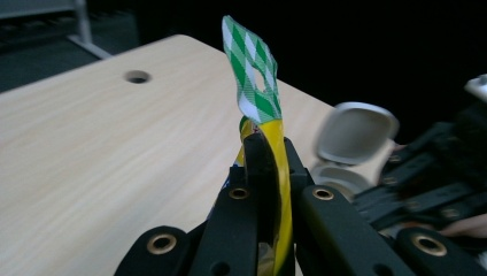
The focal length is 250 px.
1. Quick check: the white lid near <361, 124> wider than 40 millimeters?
Yes
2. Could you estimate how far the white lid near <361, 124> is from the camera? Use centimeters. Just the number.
26.8
